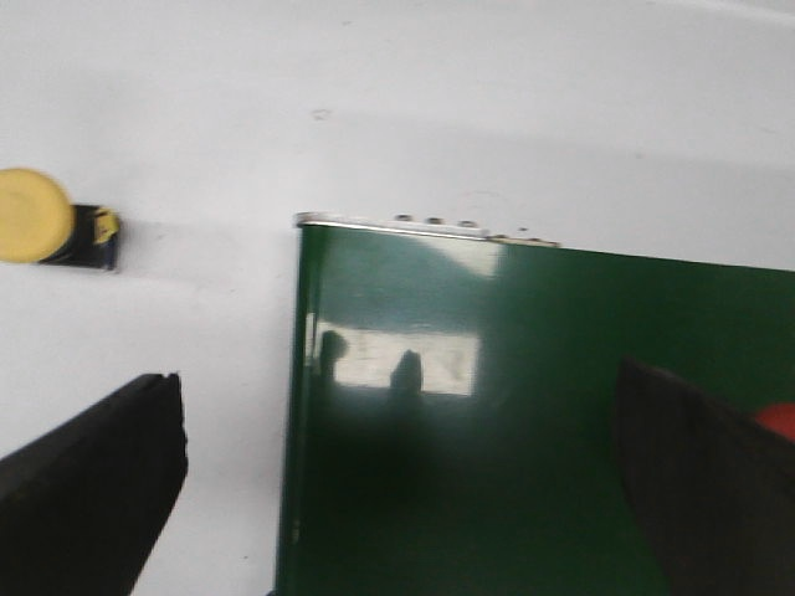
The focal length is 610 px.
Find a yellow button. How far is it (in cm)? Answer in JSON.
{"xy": [37, 211], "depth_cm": 24.0}
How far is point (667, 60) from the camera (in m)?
0.363
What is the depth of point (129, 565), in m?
0.084
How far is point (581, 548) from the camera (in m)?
0.250
